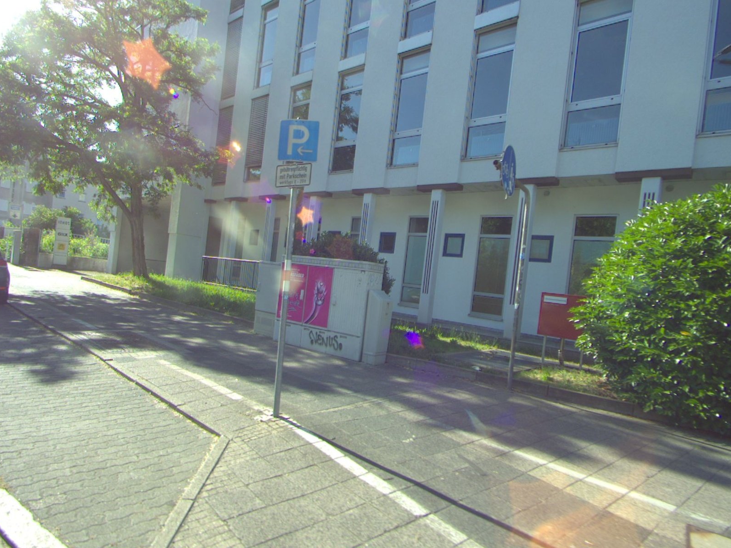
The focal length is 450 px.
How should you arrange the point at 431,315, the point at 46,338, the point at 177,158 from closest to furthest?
the point at 46,338 → the point at 431,315 → the point at 177,158

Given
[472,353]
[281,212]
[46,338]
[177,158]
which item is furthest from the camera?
[281,212]

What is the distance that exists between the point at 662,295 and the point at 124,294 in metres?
13.9

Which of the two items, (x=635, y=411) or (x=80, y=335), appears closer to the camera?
(x=635, y=411)

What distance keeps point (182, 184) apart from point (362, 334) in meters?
14.6

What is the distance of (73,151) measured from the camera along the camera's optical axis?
49.1 ft

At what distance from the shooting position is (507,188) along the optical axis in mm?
5442

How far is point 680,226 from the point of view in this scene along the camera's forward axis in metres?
6.27

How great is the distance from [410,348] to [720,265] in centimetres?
454

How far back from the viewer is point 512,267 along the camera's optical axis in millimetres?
10709

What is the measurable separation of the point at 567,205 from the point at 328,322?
6967mm

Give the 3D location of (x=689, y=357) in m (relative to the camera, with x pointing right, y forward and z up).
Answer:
(3.82, 5.53, -0.96)

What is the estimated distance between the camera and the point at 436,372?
23.8 feet

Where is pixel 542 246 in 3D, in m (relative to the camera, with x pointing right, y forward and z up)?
(4.42, 11.64, 0.66)

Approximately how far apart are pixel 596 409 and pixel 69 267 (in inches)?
1013

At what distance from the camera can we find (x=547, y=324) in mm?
8215

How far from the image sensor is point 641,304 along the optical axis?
6170mm

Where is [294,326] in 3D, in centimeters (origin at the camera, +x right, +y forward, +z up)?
(-130, 815, -92)

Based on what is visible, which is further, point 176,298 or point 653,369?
point 176,298

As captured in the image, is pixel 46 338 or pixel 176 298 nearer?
pixel 46 338

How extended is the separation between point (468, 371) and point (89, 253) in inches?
1049

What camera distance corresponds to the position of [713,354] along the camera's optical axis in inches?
211

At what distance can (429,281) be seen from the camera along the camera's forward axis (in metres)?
12.1
